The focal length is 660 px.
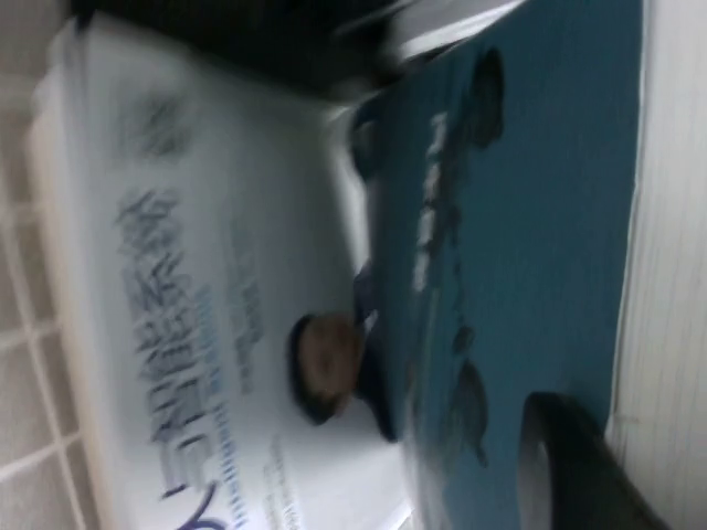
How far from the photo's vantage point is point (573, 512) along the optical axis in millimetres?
75

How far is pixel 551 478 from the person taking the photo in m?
0.083

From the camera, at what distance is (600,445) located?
0.297 feet
